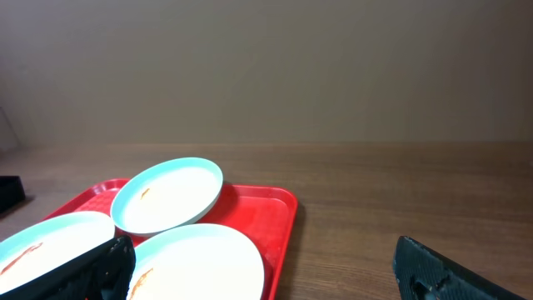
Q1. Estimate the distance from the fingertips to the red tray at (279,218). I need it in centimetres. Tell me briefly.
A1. roughly 29.7 centimetres

